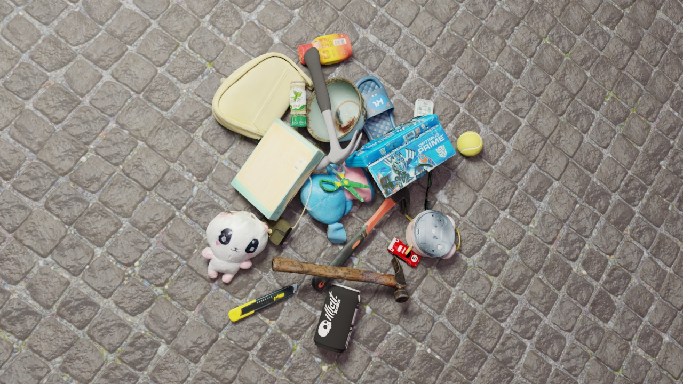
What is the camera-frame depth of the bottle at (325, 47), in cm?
125.0
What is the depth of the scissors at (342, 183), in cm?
114.6
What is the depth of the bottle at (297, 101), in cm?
117.4
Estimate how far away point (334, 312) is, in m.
1.11
